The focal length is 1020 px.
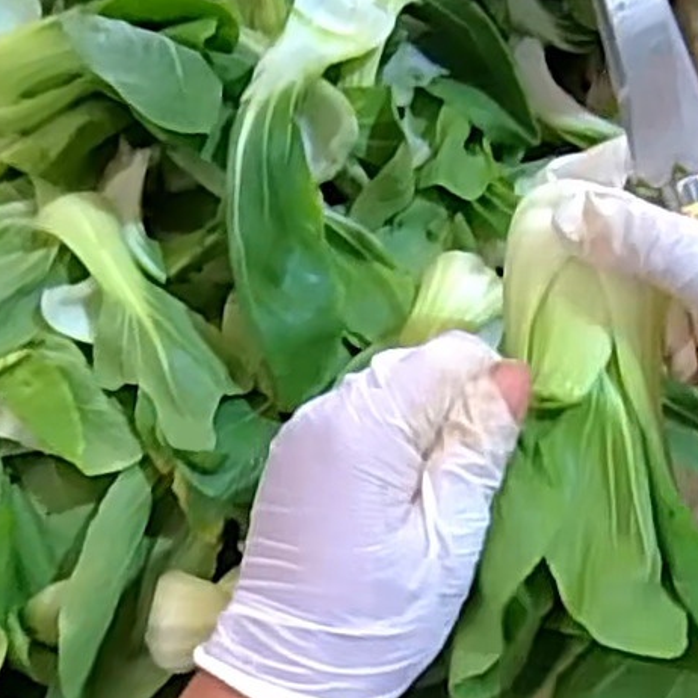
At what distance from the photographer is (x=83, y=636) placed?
37.9 cm

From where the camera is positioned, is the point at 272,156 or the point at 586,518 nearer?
the point at 586,518

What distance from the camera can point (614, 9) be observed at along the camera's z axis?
0.313 m

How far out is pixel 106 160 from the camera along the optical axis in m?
0.444

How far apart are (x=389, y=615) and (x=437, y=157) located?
246 mm

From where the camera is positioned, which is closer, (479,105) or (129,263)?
(129,263)

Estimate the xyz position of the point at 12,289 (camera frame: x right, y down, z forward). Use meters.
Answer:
(-0.127, -0.023, 0.390)

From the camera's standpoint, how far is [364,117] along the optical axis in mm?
439

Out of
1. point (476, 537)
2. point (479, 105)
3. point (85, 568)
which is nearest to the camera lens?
point (476, 537)

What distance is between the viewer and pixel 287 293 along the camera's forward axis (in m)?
0.390

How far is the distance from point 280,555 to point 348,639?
0.096 feet

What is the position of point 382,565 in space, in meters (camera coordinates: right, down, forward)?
(0.009, 0.056, 0.270)

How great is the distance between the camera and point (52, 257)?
402 mm

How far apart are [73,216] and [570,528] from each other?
231mm

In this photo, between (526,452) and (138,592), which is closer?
(526,452)

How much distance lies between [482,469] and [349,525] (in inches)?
1.52

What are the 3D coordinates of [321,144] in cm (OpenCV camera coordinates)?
(-1.2, -8.8, 43.6)

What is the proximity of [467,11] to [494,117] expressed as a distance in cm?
5.1

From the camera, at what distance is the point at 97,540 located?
1.261 ft

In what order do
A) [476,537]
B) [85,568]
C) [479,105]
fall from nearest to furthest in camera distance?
[476,537]
[85,568]
[479,105]

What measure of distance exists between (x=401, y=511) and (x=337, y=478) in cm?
1.9

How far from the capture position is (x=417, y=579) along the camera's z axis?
10.65 inches

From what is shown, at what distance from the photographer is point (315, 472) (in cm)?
28.1
